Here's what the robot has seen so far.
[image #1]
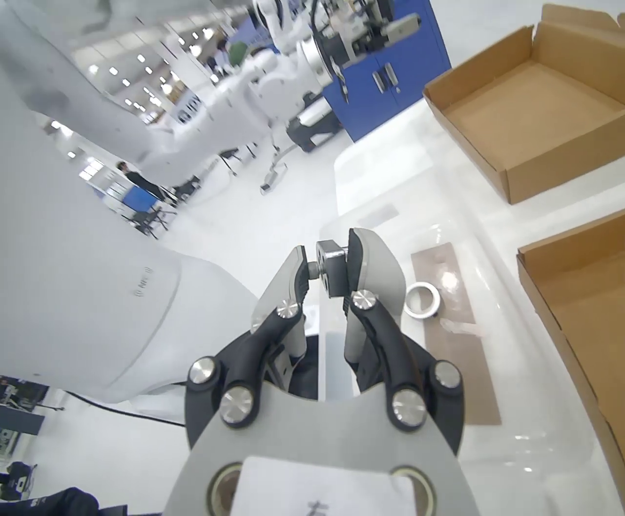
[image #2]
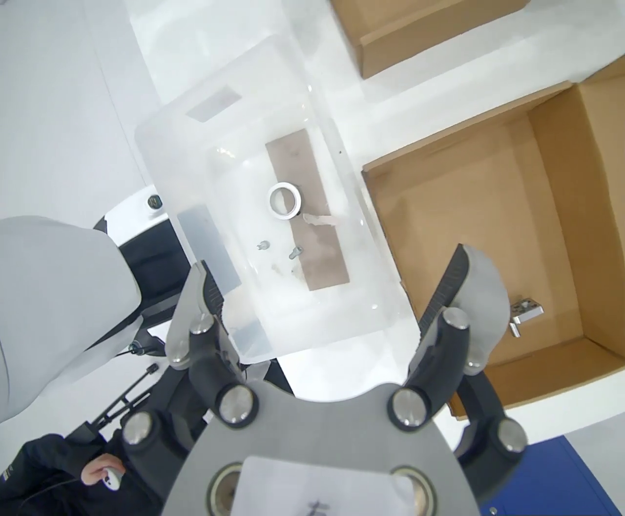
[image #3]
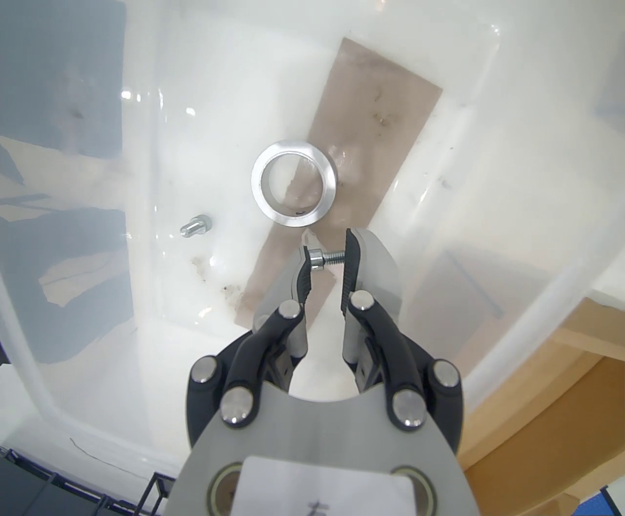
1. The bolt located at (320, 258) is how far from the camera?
The distance from the camera to the bolt located at (320, 258) comes out to 12.3 cm.
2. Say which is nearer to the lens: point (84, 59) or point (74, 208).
Checking point (84, 59) against point (74, 208), the one with less depth is point (84, 59).
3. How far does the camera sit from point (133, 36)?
Point (133, 36) sits 11.3 cm from the camera.
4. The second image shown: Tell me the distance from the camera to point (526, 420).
The z-distance from the camera to point (526, 420) is 33.3 cm.
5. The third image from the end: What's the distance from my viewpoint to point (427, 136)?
The estimated depth of point (427, 136) from the camera is 48.4 cm.
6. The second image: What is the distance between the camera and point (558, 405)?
Looking through the camera, point (558, 405) is about 32.2 cm away.
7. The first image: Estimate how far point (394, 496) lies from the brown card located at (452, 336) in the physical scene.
As the crow flies, the brown card located at (452, 336) to point (394, 496) is 28.0 cm.
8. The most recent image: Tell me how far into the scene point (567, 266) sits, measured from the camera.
The distance between the lens and point (567, 266) is 16.0 cm.
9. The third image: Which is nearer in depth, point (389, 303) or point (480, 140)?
When point (389, 303) and point (480, 140) are compared by distance to the camera, the closer is point (389, 303).
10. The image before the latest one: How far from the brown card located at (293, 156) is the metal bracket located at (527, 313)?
The actual distance between the metal bracket located at (527, 313) and the brown card located at (293, 156) is close to 35.3 cm.
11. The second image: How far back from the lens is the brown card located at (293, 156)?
In camera coordinates, the brown card located at (293, 156) has a depth of 31.4 cm.
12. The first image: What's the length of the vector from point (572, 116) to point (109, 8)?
The Euclidean distance from point (572, 116) to point (109, 8) measures 632.3 cm.
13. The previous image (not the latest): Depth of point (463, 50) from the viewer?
The range from the camera to point (463, 50) is 26.1 cm.
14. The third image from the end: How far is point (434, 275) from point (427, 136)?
As the crow flies, point (434, 275) to point (427, 136) is 31.6 cm.
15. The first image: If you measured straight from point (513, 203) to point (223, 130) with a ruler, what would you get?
The distance of point (513, 203) from point (223, 130) is about 49.9 cm.
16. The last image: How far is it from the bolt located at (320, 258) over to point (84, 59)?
The straight-line distance between the bolt located at (320, 258) and point (84, 59) is 17.9 cm.
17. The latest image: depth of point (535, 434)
Looking through the camera, point (535, 434) is about 23.6 cm away.
